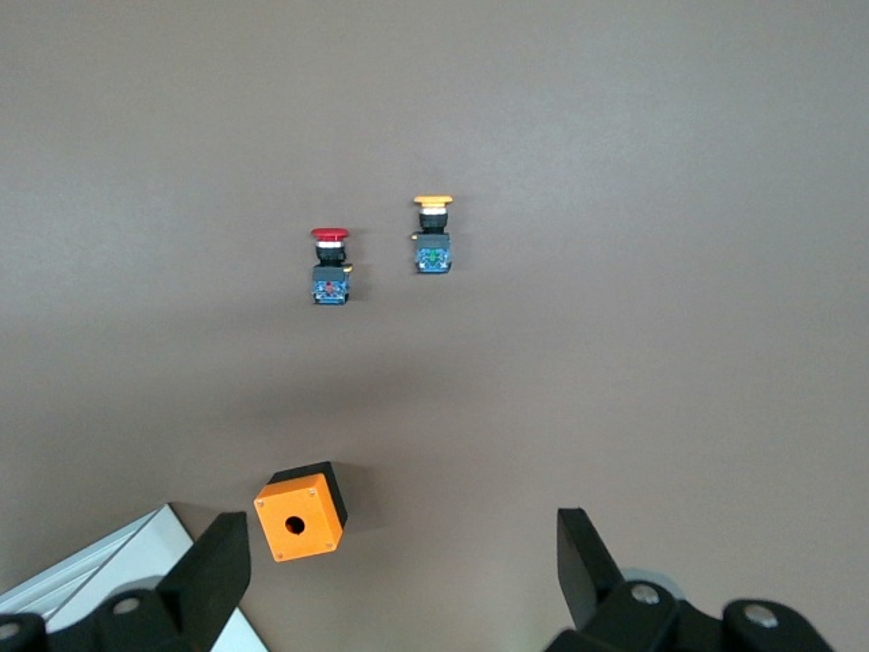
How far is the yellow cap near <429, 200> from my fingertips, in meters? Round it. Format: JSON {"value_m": 0.40}
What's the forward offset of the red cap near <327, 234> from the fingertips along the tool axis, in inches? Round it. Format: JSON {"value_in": 15}
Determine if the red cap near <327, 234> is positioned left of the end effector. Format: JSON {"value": true}
